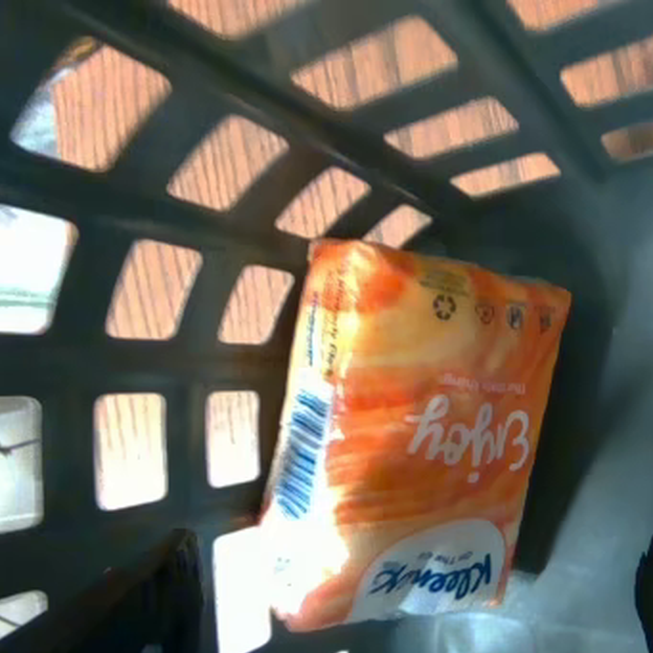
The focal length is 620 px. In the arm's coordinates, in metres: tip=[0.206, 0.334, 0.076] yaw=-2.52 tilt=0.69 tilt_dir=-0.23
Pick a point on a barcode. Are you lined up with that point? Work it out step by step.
Barcode: pixel (301, 458)
Going straight down, the gripper lands at: (501, 517)
Error right in the picture ~ -0.031 m
Error up in the picture ~ 0.013 m
Picture right, in the arm's axes = (cos(yaw), sin(yaw)) = (cos(-2.52), sin(-2.52)) = (-0.813, -0.582)
Picture up, in the arm's axes = (-sin(yaw), cos(yaw)) = (0.582, -0.813)
Move = error right * picture right + error up * picture up = -0.031 * (-0.813, -0.582) + 0.013 * (0.582, -0.813) = (0.033, 0.007) m
Target = tip + move = (0.206, 0.334) + (0.033, 0.007) = (0.239, 0.341) m
Distance to move = sqrt(0.033**2 + 0.007**2) = 0.034 m
Lined up (within 0.02 m)? 0.034 >= 0.02, so no
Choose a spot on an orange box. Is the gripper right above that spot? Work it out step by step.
Orange box: pixel (424, 351)
Going straight down, the gripper lands at: (501, 517)
Error right in the picture ~ -0.008 m
Error up in the picture ~ 0.034 m
Picture right, in the arm's axes = (cos(yaw), sin(yaw)) = (cos(-2.52), sin(-2.52)) = (-0.813, -0.582)
Picture up, in the arm's axes = (-sin(yaw), cos(yaw)) = (0.582, -0.813)
Move = error right * picture right + error up * picture up = -0.008 * (-0.813, -0.582) + 0.034 * (0.582, -0.813) = (0.026, -0.023) m
Target = tip + move = (0.206, 0.334) + (0.026, -0.023) = (0.232, 0.311) m
Distance to move = sqrt(0.026**2 + (-0.023)**2) = 0.035 m
Lined up (within 0.02 m)? 0.035 >= 0.02, so no
